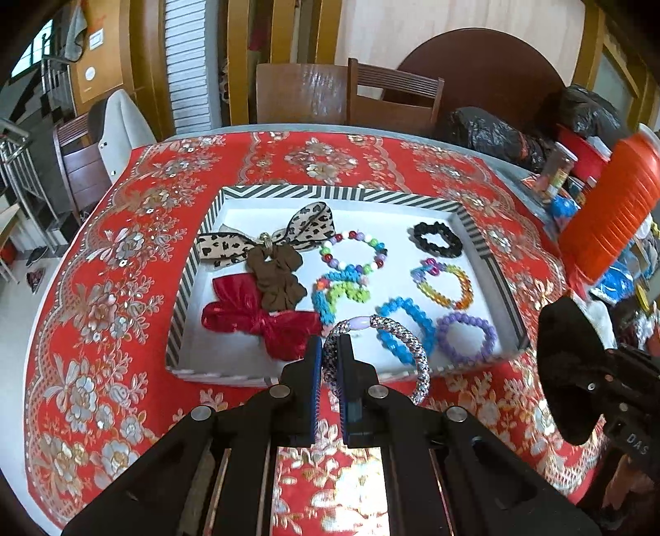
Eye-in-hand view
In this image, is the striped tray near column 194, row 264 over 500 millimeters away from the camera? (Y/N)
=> N
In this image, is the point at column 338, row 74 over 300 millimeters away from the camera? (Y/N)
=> Y
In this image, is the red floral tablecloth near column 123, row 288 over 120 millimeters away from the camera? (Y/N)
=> Y
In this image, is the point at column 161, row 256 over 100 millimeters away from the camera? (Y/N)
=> Y
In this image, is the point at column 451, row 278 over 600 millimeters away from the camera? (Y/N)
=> N
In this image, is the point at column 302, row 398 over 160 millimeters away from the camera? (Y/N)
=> N
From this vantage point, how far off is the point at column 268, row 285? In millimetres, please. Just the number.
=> 223
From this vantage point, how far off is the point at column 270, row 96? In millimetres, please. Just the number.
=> 789
